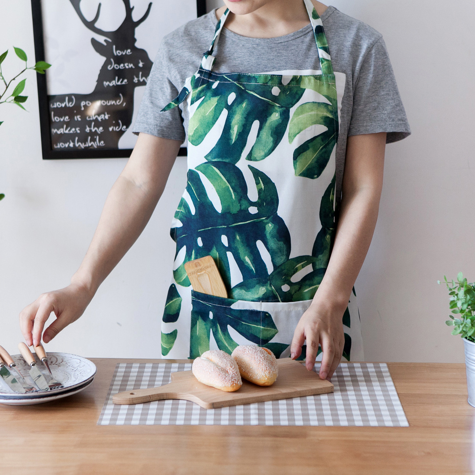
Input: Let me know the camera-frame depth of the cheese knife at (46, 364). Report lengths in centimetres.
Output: 125cm
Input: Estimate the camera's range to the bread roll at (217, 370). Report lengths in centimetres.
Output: 121cm
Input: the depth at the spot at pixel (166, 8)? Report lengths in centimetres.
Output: 182cm
